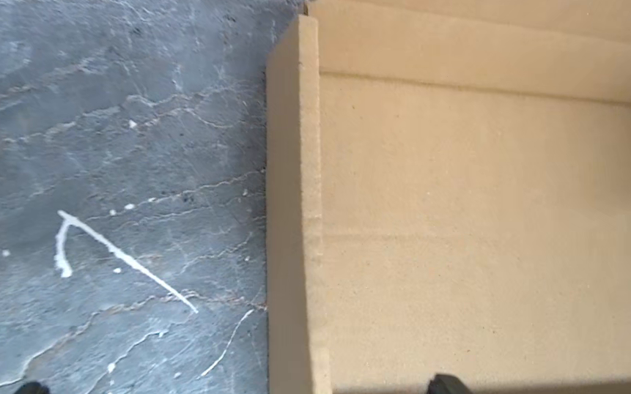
Question: Is the spot at column 272, row 13 less than 50 cm out from the lens?
Answer: Yes

Question: Estimate how far from the lens the spot at column 53, row 348 is. Round it.
Answer: The spot at column 53, row 348 sits about 19 cm away.

Question: Let me know whether the spot at column 478, row 292 is farther from the camera than 60 cm.
Answer: No

Question: In this picture, how far from the camera is the spot at column 223, row 266? Round it.
Answer: About 22 cm.

Question: distance from camera to the spot at column 374, row 200? Round it.
Answer: Depth: 25 cm.

Question: Give me the range from the camera to the spot at column 277, row 314. Round it.
Answer: The depth is 21 cm.

Question: How far back from the lens is the spot at column 369, row 269? Round it.
Answer: Roughly 25 cm from the viewpoint.

